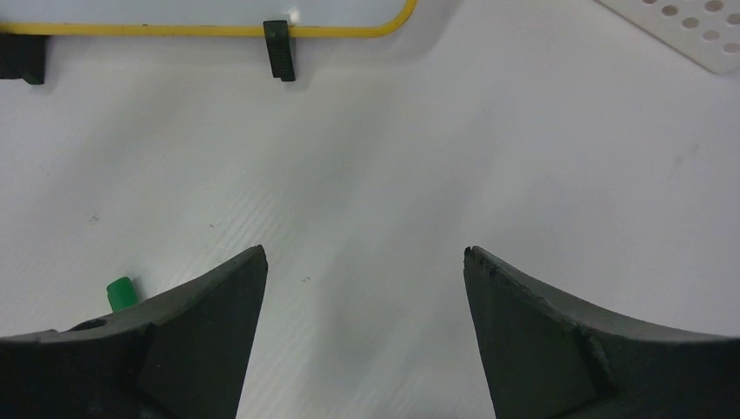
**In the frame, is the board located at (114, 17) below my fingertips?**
No

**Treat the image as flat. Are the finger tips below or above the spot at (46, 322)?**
Above

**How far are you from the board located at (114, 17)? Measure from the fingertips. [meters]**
Approximately 0.190 m

